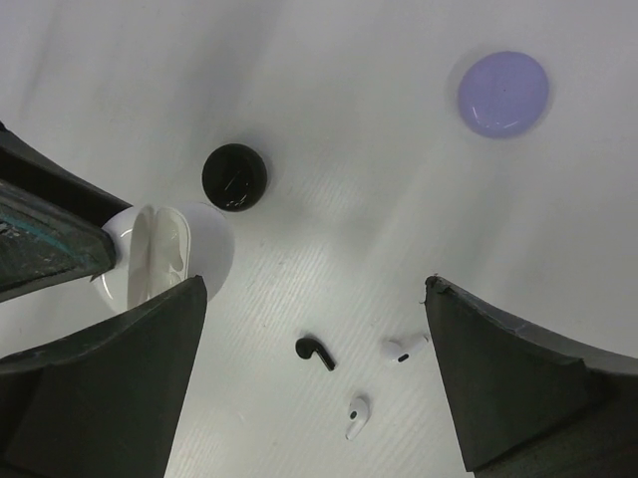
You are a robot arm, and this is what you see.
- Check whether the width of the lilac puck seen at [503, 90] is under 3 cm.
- No.
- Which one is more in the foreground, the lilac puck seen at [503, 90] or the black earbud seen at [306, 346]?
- The lilac puck.
